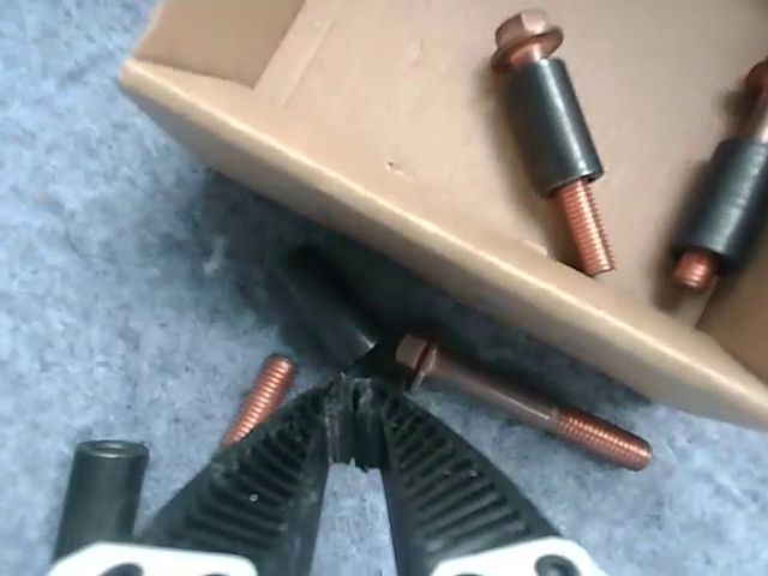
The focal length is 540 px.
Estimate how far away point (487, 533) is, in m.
0.081
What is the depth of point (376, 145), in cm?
15.9
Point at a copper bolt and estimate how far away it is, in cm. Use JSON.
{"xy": [537, 411], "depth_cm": 14.4}
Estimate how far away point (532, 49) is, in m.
0.145
